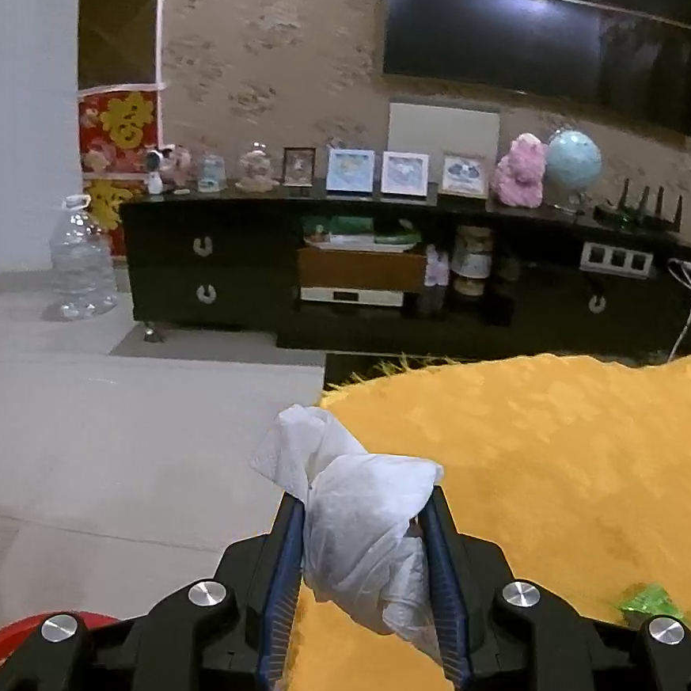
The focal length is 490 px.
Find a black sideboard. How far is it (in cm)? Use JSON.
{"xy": [210, 260], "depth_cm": 126.6}
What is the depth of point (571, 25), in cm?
113.6
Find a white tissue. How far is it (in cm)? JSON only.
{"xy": [365, 552], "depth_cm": 10.2}
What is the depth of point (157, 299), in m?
1.32
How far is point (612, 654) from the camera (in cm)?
6.4
